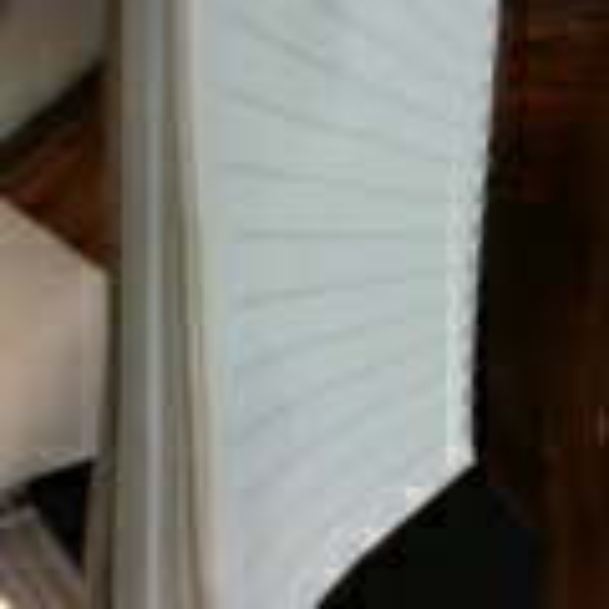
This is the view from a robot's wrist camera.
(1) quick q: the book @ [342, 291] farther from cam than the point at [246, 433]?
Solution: yes
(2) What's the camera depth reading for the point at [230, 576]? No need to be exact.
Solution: The camera is 9 centimetres from the point at [230, 576].
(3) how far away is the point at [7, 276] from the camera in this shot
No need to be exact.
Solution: Approximately 33 centimetres.
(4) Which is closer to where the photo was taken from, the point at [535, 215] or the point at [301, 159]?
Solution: That's the point at [301, 159].
